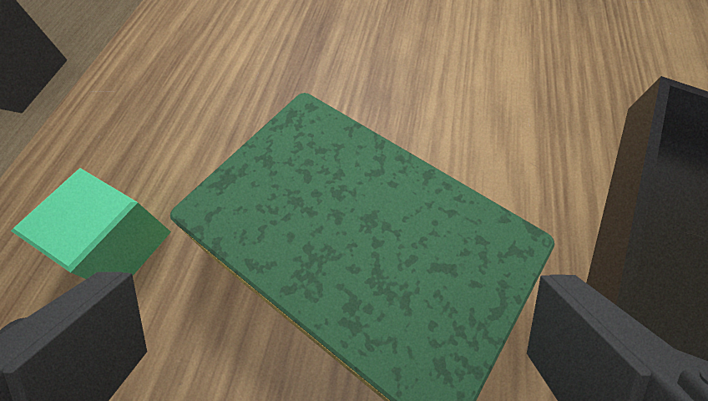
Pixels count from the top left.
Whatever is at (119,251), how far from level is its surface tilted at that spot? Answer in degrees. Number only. 90
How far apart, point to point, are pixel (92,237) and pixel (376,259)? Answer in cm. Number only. 10
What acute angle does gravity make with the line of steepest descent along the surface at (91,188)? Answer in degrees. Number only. 90
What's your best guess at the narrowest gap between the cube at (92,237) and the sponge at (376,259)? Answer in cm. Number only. 2
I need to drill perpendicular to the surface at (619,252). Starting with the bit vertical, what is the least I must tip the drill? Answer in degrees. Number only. 90
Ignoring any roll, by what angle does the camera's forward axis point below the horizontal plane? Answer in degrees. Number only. 62
